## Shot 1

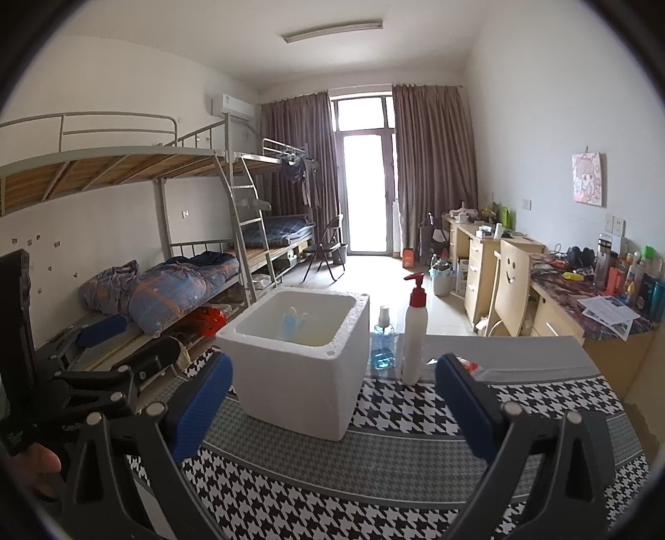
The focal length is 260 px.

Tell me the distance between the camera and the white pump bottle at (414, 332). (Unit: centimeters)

Estimated at 38.3 centimetres.

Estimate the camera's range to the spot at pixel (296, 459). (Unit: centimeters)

It's roughly 28.7 centimetres from the lens.

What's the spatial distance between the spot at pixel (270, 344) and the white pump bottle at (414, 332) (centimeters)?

About 22.4 centimetres apart.

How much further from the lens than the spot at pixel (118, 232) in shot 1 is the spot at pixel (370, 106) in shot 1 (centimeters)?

The spot at pixel (370, 106) in shot 1 sits 161.1 centimetres further back.

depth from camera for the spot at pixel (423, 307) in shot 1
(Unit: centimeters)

The spot at pixel (423, 307) in shot 1 sits about 38.2 centimetres away.

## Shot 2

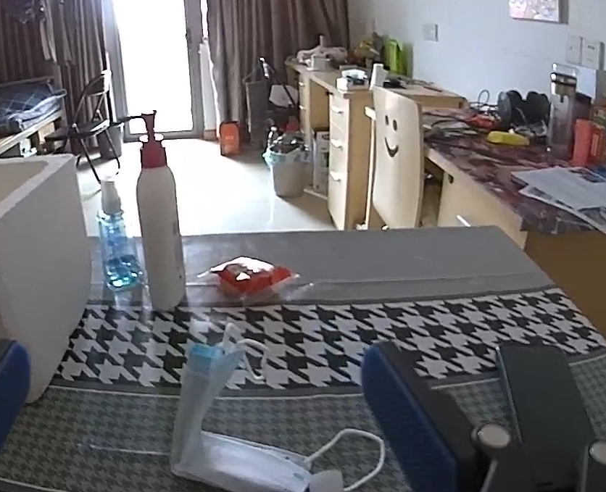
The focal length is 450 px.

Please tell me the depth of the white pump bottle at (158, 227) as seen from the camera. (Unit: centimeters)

I'd say 39.7 centimetres.

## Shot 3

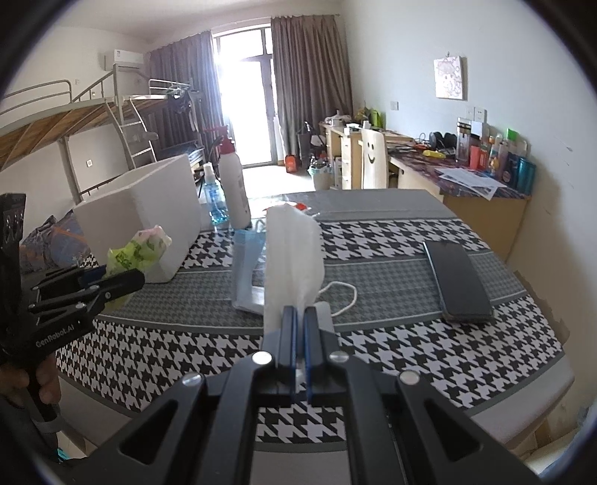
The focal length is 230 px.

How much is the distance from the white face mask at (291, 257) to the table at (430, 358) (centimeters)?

Straight line: 18.0 centimetres.

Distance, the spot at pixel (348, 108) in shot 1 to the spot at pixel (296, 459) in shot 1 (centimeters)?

Best guess: 436.5 centimetres.

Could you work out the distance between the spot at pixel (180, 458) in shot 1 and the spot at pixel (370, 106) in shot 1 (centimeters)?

Somewhere around 437.1 centimetres.

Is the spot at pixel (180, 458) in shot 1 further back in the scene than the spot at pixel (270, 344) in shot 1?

no

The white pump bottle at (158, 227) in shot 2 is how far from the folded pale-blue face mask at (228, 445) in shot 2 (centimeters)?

The distance is about 21.1 centimetres.

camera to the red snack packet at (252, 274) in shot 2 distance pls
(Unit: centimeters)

Estimated at 46.5 centimetres.

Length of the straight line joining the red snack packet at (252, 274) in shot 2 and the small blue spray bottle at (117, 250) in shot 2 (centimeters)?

~14.8 centimetres

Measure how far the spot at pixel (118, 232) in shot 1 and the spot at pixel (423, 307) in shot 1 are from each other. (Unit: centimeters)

roughly 252.9 centimetres

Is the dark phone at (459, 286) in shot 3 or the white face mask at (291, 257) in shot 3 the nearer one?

The white face mask.

